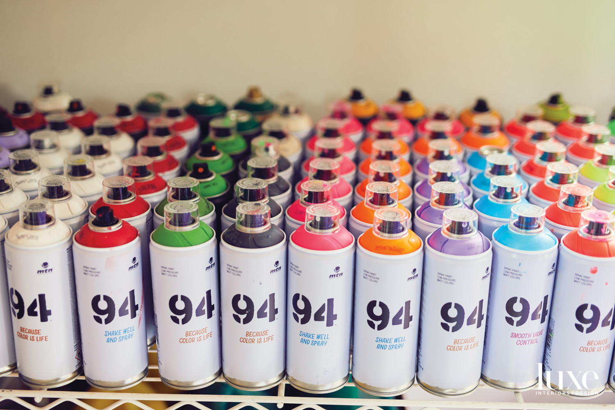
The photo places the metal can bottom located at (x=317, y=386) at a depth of 94.3 centimeters.
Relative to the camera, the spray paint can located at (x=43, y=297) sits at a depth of 90.5 centimeters.
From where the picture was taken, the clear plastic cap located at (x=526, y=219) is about 88.7 centimeters away.
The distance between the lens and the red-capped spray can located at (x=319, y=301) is 90.3 centimeters.
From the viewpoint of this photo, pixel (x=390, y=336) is 91.2 centimeters away.
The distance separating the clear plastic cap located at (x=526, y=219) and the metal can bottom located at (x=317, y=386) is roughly 27.4 centimeters.
